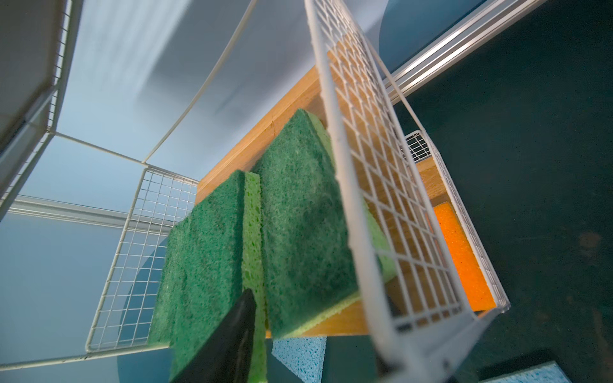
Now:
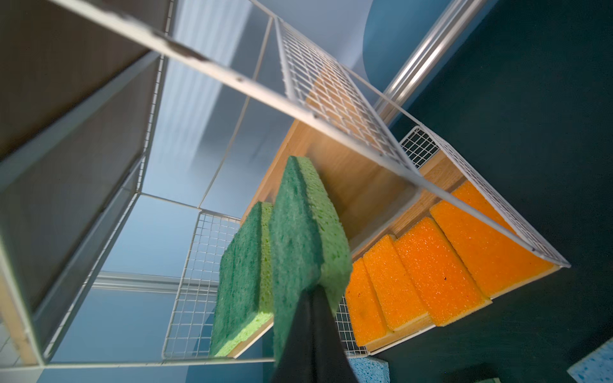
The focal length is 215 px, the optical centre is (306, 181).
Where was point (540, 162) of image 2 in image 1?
[521, 204]
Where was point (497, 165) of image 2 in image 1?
[480, 192]
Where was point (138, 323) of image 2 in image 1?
[68, 256]
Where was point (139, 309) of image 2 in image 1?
[69, 241]
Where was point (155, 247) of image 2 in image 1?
[89, 180]
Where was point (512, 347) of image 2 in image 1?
hidden
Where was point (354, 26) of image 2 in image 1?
out of view
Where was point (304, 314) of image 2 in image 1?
on the gripper
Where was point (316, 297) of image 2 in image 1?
on the gripper
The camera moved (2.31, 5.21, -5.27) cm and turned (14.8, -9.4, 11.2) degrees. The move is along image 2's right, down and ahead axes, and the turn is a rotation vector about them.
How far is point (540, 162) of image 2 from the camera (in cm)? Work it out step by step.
Match in image 1: (521, 204)
Lens distortion: small
Corrected for the turn = (521, 204) rotated by (-14.8, 9.4, -11.2) degrees = (625, 215)
Disparity in x = 625 − 540 = 85 px
Pixels from centre = 625 − 306 = 319 px
Depth = (focal length × move right − pixels from centre × move ahead) ÷ disparity = (215 × 2.31 − 319 × (-5.27)) ÷ 85 = (496.65 − (-1681.13)) ÷ 85 = 2177.78 ÷ 85 = 25.6 cm
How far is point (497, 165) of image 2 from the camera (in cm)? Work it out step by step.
Match in image 1: (480, 192)
Lens distortion: small
Corrected for the turn = (480, 192) rotated by (-14.8, 9.4, -11.2) degrees = (559, 210)
Disparity in x = 559 − 497 = 62 px
Pixels from centre = 559 − 306 = 253 px
Depth = (focal length × move right − pixels from centre × move ahead) ÷ disparity = (215 × 2.31 − 253 × (-5.27)) ÷ 62 = (496.65 − (-1333.31)) ÷ 62 = 1829.96 ÷ 62 = 29.5 cm
